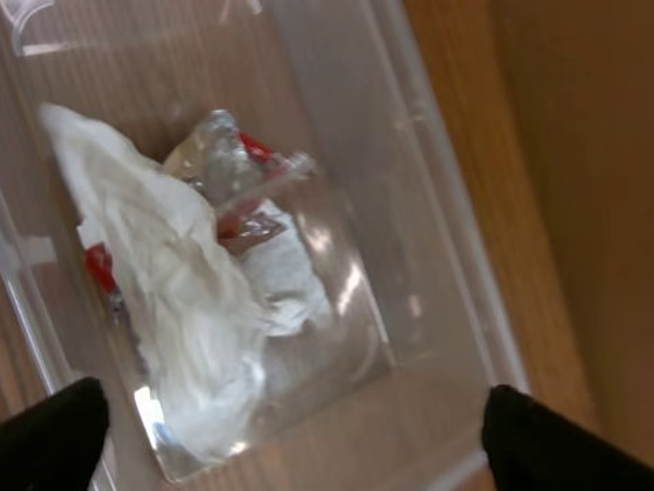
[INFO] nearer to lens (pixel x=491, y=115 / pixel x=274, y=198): Pixel x=274, y=198.
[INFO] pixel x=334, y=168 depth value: 29 centimetres.
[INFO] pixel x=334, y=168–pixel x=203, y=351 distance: 14 centimetres.
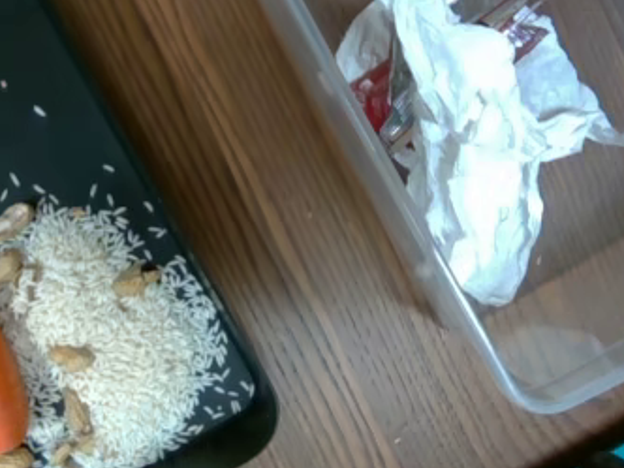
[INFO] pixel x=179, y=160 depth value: 31 centimetres.
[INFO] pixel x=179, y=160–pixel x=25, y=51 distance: 9 centimetres.
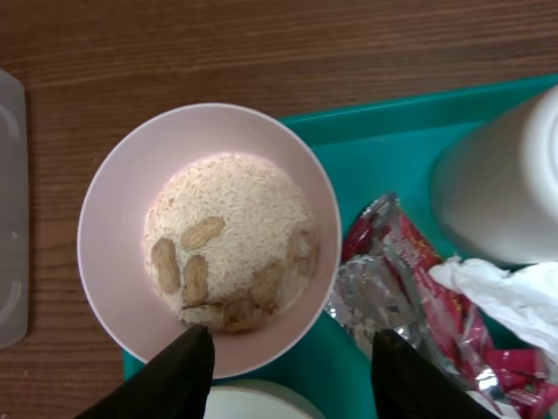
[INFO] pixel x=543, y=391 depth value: 15 centimetres.
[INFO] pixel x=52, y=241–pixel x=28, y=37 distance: 14 centimetres.
